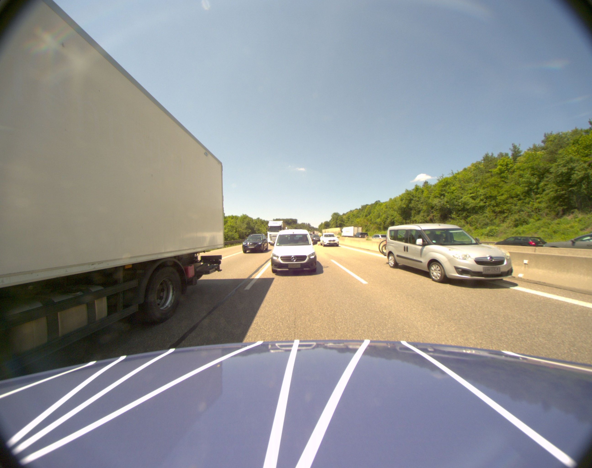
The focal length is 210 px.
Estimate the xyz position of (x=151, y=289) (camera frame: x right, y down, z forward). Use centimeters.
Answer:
(-244, 89, 347)

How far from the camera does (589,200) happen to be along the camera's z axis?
27859mm

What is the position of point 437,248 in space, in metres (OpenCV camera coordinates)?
(4.38, 0.38, 6.46)

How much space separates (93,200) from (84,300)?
124 cm

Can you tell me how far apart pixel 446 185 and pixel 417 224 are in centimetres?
1456

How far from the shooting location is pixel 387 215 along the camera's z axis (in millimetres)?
77561

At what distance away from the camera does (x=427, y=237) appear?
8.73 metres

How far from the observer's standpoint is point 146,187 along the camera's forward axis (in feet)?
11.2

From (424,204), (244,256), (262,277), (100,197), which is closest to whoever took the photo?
(100,197)

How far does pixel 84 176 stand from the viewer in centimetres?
240

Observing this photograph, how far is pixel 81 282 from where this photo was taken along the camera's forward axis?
2.36 metres

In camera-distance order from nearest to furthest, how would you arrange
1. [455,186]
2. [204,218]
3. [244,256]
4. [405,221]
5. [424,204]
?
[204,218], [244,256], [455,186], [424,204], [405,221]

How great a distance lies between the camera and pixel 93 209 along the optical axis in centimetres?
249

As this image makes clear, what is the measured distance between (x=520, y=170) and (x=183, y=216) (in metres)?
51.3

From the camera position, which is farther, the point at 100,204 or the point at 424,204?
the point at 424,204

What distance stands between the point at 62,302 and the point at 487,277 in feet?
27.0

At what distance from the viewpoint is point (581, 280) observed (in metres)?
4.87

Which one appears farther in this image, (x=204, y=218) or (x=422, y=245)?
(x=422, y=245)

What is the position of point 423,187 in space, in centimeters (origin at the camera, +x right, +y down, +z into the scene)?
(4013, -1558, 6623)

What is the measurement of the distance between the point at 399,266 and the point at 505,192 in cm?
4334

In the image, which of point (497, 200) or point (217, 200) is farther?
point (497, 200)

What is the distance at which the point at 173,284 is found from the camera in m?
4.10

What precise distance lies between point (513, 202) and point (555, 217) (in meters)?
6.62
